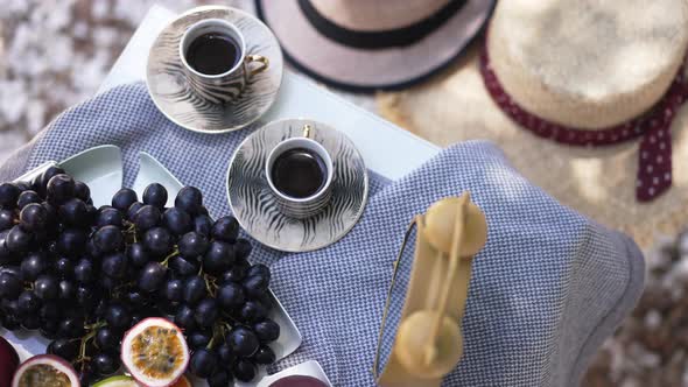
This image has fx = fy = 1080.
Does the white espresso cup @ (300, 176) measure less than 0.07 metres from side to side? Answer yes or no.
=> Yes
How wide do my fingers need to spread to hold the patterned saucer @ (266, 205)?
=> About 0.118 metres
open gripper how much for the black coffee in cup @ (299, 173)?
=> About 0.047 metres
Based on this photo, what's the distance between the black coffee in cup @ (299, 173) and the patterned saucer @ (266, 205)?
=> About 0.040 metres
